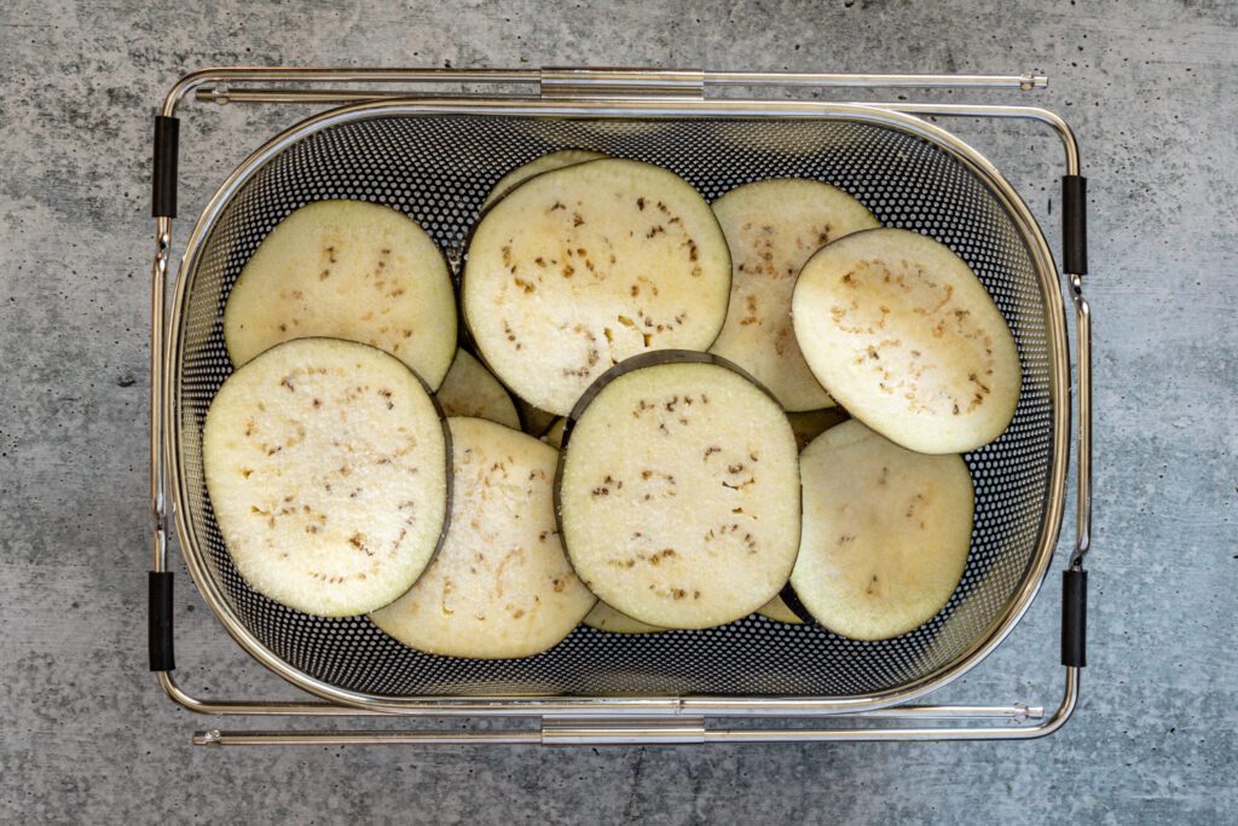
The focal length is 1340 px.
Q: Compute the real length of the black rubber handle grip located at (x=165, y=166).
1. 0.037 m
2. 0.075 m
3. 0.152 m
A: 1.
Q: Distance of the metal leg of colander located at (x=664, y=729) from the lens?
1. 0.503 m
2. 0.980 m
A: 1.
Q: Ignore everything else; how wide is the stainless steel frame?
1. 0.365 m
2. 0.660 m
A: 1.
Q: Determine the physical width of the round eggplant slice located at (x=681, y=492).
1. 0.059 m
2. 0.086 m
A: 2.
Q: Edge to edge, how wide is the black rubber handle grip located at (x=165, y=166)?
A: 0.008 m
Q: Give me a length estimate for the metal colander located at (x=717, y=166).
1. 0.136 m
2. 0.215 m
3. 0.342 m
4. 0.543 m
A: 3.
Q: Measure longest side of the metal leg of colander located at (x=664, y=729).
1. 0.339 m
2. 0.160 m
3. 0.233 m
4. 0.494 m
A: 1.
